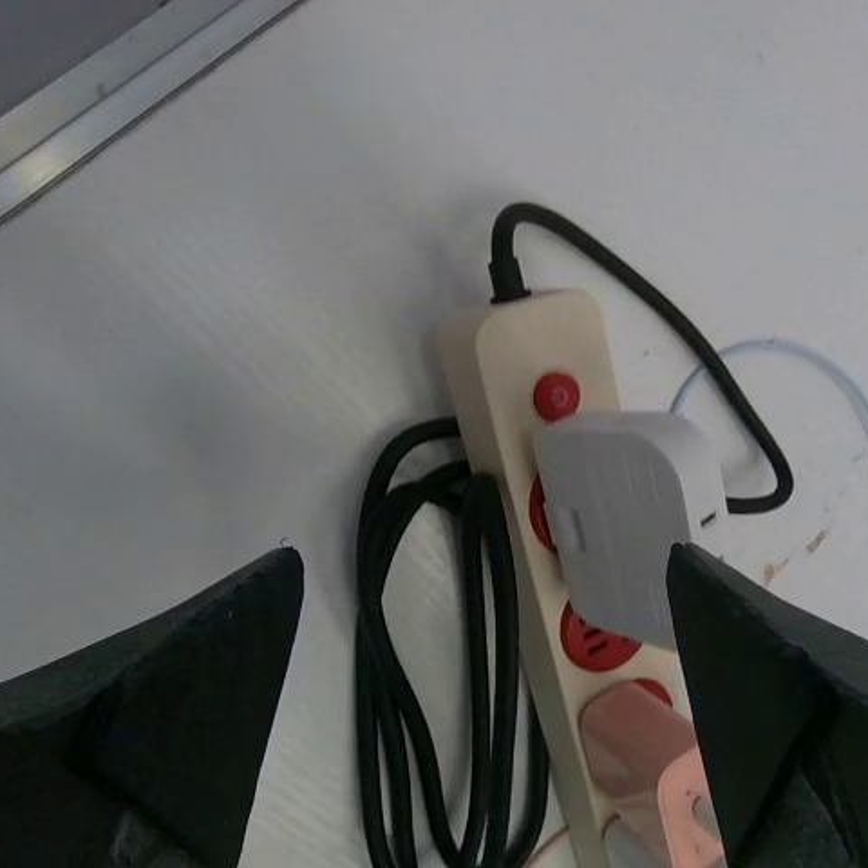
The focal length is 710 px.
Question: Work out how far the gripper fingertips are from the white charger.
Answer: 51 mm

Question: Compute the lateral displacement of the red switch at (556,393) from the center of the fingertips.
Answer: right by 18 mm

